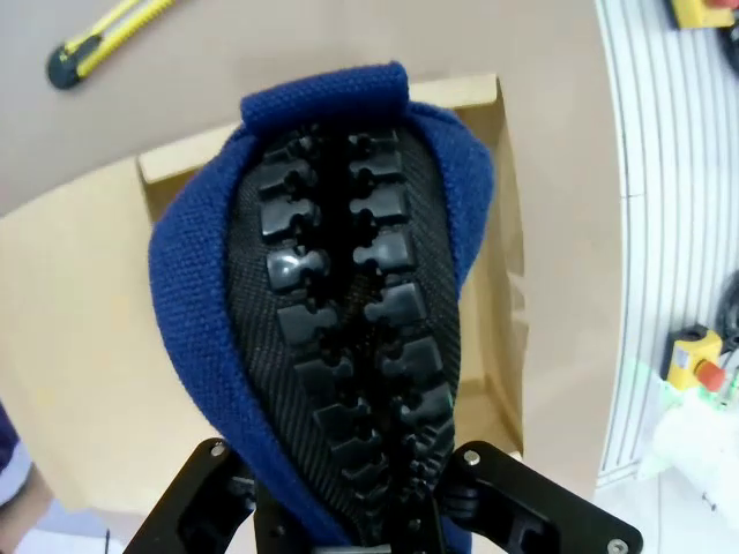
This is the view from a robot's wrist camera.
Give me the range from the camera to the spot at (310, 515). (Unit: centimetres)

7.9 cm

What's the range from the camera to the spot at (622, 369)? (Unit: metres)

0.517 m

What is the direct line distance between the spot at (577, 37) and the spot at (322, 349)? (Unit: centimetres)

30.3 cm

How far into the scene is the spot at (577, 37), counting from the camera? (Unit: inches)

9.5 in

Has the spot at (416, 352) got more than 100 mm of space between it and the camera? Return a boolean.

False

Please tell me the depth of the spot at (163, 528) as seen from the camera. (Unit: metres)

0.080 m

